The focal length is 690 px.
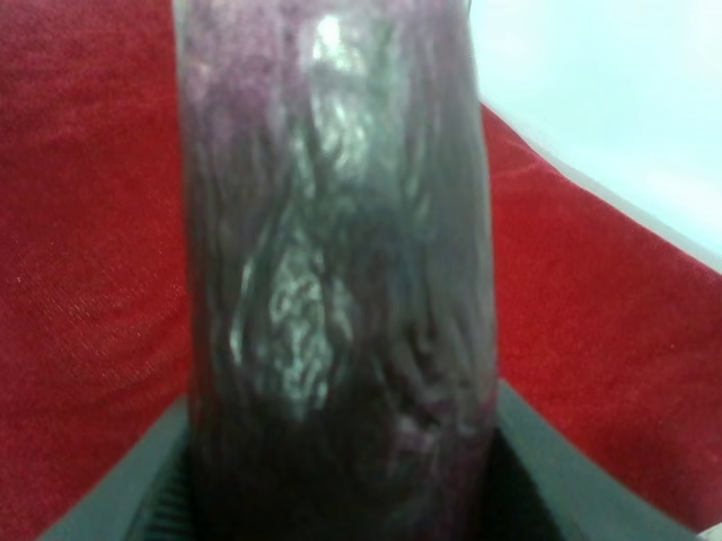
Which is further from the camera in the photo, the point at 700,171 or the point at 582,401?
the point at 700,171

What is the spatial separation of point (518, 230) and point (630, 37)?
130mm

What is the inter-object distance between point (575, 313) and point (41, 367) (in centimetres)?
29.9

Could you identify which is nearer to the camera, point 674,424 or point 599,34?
point 674,424

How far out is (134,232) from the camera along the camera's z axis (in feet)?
1.401

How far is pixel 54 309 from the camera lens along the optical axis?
1.294 feet

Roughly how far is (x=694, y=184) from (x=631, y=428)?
17.0 centimetres

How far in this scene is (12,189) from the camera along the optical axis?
44.7 cm

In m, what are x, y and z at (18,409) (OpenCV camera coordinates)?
(-0.178, 0.064, 0.358)

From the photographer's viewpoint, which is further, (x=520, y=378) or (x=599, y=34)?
(x=599, y=34)

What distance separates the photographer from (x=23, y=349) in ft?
1.243

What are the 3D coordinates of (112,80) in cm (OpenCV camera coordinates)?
(-18.7, -15.0, 51.1)

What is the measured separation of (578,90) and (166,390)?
316 mm

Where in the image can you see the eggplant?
(340, 272)

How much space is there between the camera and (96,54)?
0.529 meters

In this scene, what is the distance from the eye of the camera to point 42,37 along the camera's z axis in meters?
0.540

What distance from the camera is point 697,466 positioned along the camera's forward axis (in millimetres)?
353

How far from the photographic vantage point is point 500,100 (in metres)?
0.498
